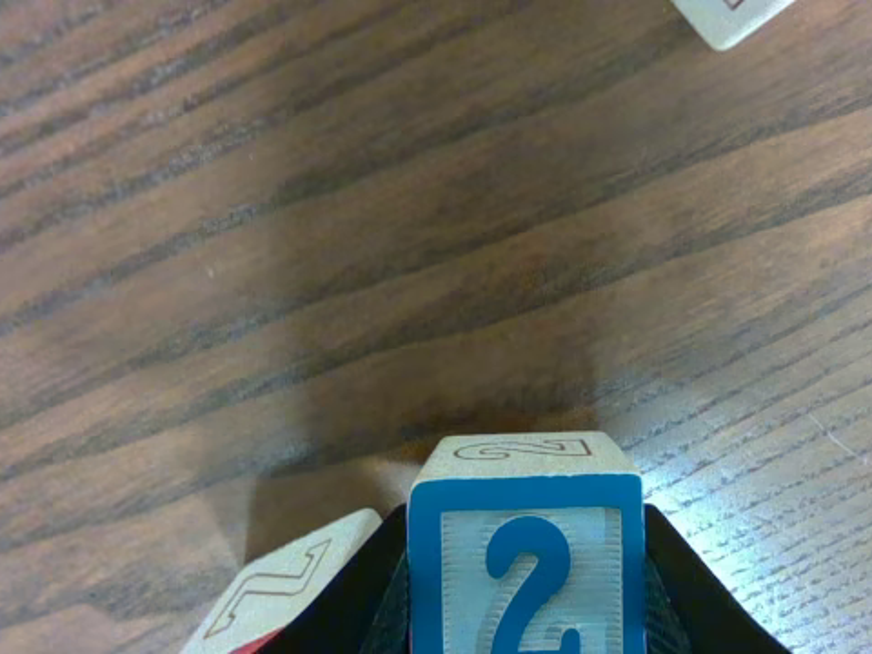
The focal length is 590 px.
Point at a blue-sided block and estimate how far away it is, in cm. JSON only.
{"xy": [527, 547], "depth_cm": 7.8}
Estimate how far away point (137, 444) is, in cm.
10.8
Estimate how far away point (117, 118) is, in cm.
9.8
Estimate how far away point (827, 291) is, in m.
0.107
